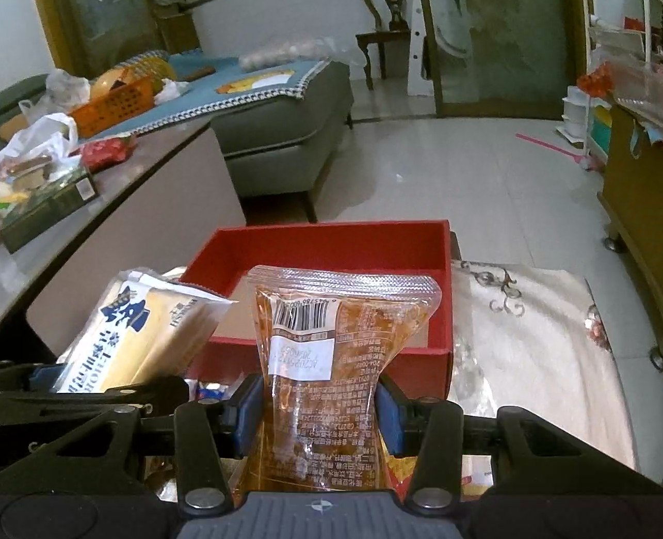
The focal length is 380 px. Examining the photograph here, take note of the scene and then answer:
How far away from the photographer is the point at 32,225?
471mm

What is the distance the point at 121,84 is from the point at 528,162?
4.566 feet

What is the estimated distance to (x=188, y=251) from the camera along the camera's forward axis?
2.349ft

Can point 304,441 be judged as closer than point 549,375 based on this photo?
Yes

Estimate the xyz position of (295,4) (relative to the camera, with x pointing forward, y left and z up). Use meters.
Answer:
(2.526, 0.268, 2.107)

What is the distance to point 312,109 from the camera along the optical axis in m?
0.90

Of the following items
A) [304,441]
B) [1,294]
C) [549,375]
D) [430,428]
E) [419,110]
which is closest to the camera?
[430,428]

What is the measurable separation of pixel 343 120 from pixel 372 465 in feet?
4.66

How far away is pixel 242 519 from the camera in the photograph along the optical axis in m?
0.05

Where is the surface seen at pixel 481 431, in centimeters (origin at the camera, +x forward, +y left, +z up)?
(8.2, -3.6, -3.8)

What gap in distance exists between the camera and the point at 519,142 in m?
1.35

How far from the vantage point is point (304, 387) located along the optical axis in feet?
0.44

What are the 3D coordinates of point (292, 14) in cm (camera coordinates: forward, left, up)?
(258.2, 29.5, 204.3)

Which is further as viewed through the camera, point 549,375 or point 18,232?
point 18,232

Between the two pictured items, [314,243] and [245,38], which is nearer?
[314,243]

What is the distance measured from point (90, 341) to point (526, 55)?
1.93 m

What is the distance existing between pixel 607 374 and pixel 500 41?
1725 mm

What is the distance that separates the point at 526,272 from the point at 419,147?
44.91 inches

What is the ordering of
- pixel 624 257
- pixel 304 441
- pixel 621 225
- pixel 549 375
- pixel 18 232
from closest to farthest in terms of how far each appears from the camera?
pixel 304 441 → pixel 549 375 → pixel 18 232 → pixel 621 225 → pixel 624 257

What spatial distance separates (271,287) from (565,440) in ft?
0.41

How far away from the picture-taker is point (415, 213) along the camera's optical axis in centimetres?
105.7

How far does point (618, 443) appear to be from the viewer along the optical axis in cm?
22.9

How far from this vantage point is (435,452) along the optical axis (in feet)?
0.23
